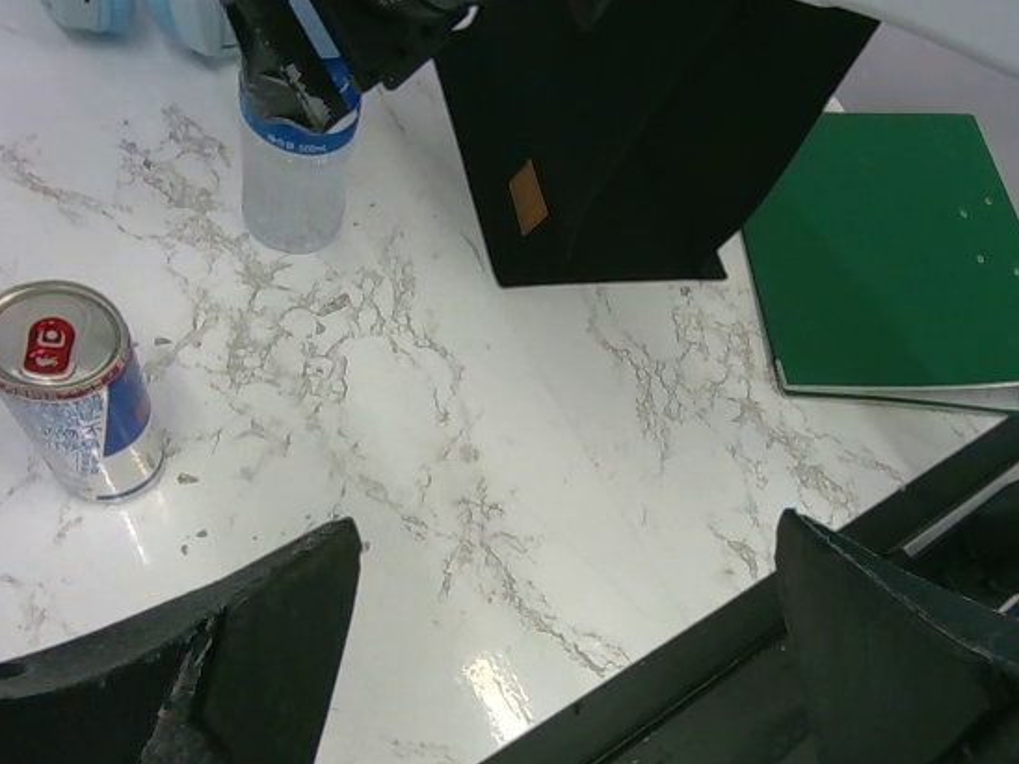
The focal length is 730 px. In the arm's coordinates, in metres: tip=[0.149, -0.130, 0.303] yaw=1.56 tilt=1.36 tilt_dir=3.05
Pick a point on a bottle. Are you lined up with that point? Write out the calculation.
Bottle: at (294, 168)
Where the gripper would land, going straight down: (379, 705)
Gap right in the image ≈ -0.093 m
Gap up in the image ≈ 0.284 m
Image right, in the arm's axes = (cos(yaw), sin(yaw)) = (cos(1.56), sin(1.56)) = (0.011, 1.000)
Image up, in the arm's axes = (-sin(yaw), cos(yaw)) = (-1.000, 0.011)
Move = gap right · image right + gap up · image up = -0.093 · (0.011, 1.000) + 0.284 · (-1.000, 0.011) = (-0.285, -0.090) m
New position = tip + move = (0.149, -0.130) + (-0.285, -0.090) = (-0.136, -0.220) m
Length of the move = √((-0.285)² + (-0.090)²) = 0.299 m
Lined up (within 0.02 m)? 0.299 ≥ 0.02, so no
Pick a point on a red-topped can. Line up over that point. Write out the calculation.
Red-topped can: at (51, 341)
Where the gripper would land, going straight down: (379, 705)
Gap right in the image ≈ -0.159 m
Gap up in the image ≈ 0.114 m
Image right, in the arm's axes = (cos(yaw), sin(yaw)) = (cos(1.56), sin(1.56)) = (0.011, 1.000)
Image up, in the arm's axes = (-sin(yaw), cos(yaw)) = (-1.000, 0.011)
Move = gap right · image right + gap up · image up = -0.159 · (0.011, 1.000) + 0.114 · (-1.000, 0.011) = (-0.116, -0.158) m
New position = tip + move = (0.149, -0.130) + (-0.116, -0.158) = (0.033, -0.288) m
Length of the move = √((-0.116)² + (-0.158)²) = 0.196 m
Lined up before the move (within 0.02 m)? 0.196 ≥ 0.02, so no
